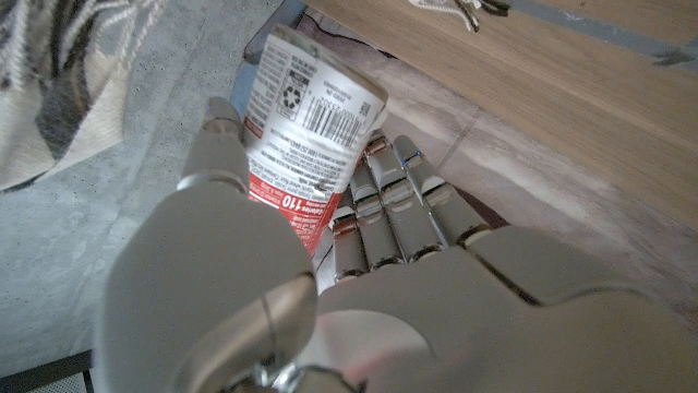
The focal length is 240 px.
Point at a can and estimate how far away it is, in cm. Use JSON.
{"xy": [308, 121], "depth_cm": 9.4}
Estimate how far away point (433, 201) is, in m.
0.11
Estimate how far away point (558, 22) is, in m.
0.22
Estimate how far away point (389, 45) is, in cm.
53.8
